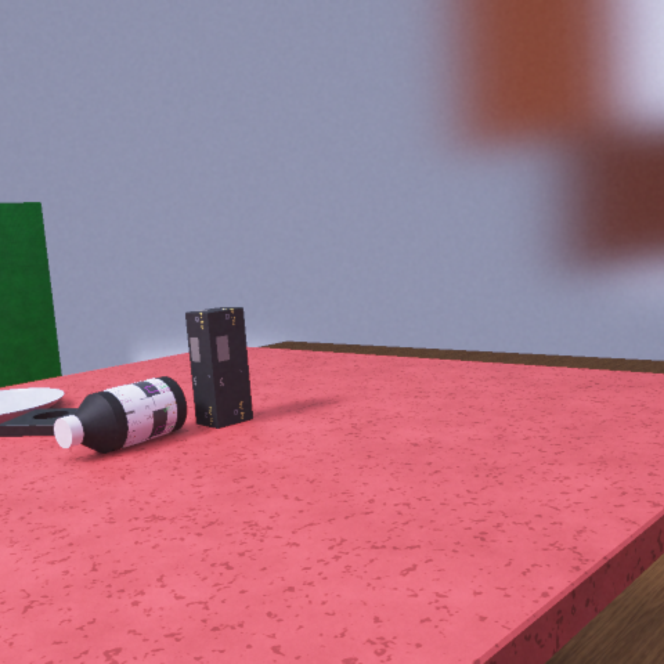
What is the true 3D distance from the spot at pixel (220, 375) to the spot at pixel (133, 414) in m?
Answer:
About 0.112 metres
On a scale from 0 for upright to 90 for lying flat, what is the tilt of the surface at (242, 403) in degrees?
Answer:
About 0 degrees
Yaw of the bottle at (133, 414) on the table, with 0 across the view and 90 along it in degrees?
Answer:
About 54 degrees
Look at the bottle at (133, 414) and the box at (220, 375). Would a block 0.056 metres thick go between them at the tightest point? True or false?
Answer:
False
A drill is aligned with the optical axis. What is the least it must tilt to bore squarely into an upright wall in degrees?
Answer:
About 7 degrees
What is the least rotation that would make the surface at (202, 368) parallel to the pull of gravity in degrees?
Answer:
About 0 degrees
